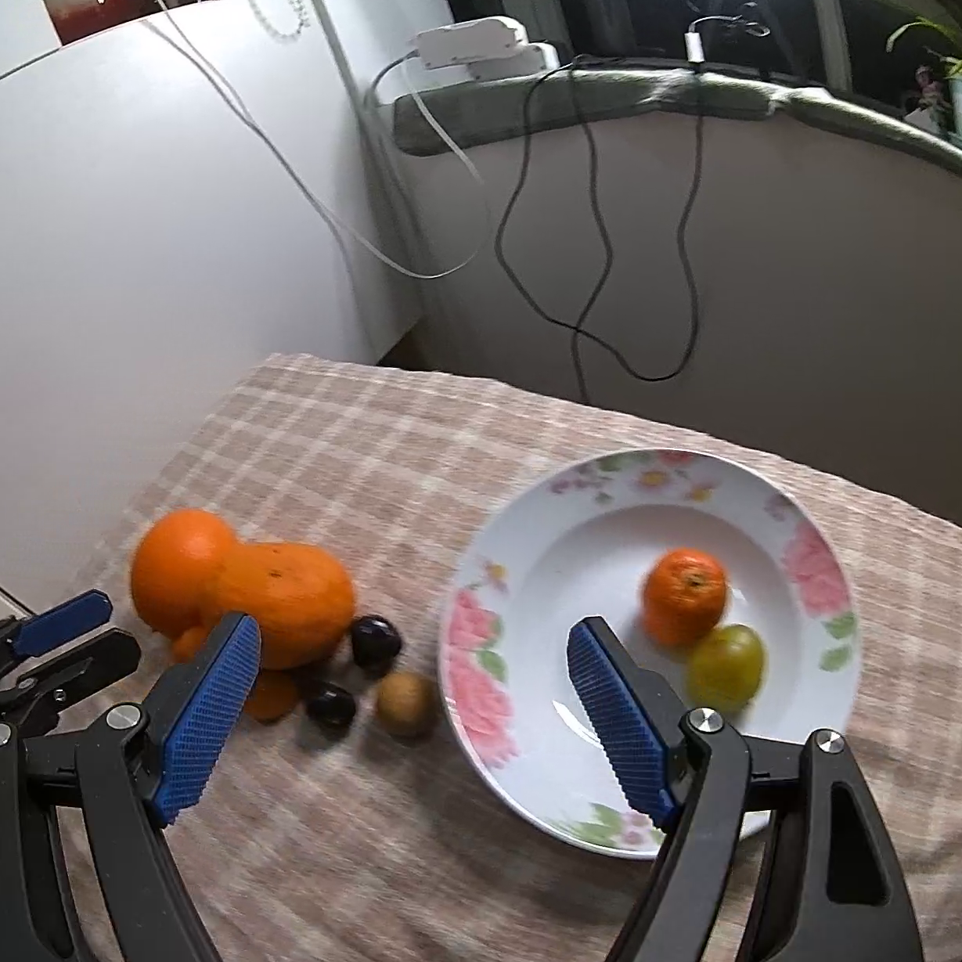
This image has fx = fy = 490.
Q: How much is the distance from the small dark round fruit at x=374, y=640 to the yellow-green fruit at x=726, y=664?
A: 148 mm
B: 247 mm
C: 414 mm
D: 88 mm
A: A
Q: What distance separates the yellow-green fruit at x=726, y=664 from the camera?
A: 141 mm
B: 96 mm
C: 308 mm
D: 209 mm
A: A
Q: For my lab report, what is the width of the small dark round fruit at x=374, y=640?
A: 23 mm
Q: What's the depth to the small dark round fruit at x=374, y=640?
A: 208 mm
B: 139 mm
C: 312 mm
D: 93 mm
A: A
